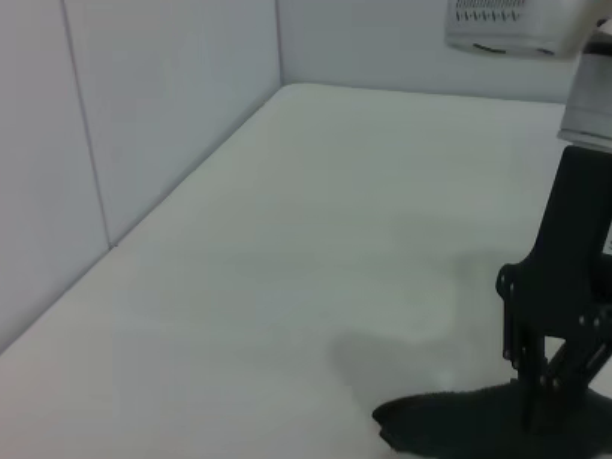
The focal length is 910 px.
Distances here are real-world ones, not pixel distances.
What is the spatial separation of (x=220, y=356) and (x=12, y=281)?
149 mm

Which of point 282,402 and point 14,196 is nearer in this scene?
point 282,402

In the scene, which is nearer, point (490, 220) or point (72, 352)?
point (72, 352)

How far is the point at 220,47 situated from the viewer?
34.21 inches

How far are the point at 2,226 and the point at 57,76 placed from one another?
0.362 ft

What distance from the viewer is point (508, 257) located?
2.287 ft

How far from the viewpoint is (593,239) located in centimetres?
43.3

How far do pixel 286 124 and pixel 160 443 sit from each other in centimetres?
46.8

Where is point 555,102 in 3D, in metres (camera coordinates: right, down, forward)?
(0.263, -0.134, 0.961)

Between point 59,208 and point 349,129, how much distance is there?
0.350m

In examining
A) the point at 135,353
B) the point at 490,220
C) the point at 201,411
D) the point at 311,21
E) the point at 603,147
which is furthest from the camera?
the point at 311,21

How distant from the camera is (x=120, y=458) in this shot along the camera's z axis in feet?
1.717

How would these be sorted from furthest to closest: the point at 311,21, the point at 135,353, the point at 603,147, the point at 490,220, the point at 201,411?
the point at 311,21
the point at 490,220
the point at 135,353
the point at 201,411
the point at 603,147

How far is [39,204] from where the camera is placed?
25.04 inches

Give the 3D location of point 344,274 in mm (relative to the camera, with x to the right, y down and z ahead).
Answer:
(29, 34, 684)

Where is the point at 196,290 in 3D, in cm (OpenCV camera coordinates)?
(-8.0, 4.5, 67.1)

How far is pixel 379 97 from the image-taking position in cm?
99.1

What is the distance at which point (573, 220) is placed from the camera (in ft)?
1.436

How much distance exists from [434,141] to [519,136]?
0.277 ft

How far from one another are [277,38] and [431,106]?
18.4cm

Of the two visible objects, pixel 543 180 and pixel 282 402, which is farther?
pixel 543 180

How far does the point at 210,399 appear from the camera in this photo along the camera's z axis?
22.20 inches

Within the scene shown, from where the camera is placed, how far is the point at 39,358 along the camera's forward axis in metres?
0.609
